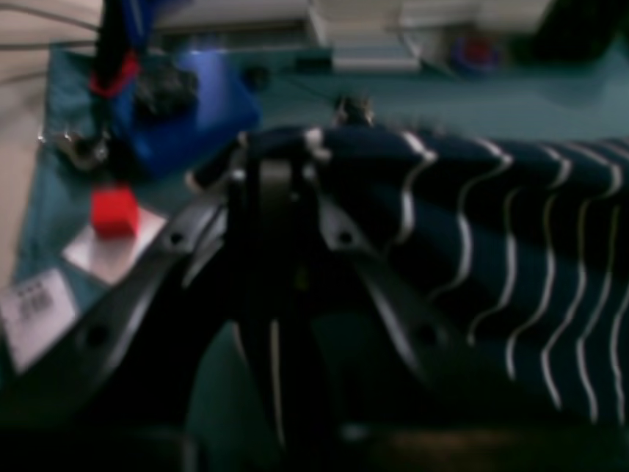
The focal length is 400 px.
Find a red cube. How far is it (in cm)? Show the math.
Position in the image: (114, 210)
Edges: (112, 187), (116, 237)
Apparent span = sqrt((116 - 112)^2 + (237 - 187)^2) = 50 px
Physical span: about 4.3 cm
Depth = focal length * physical span / apparent span = 400 * 4.3 / 50 = 34.4 cm
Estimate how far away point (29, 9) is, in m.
0.524
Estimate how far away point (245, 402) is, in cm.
28.1
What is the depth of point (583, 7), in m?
0.422
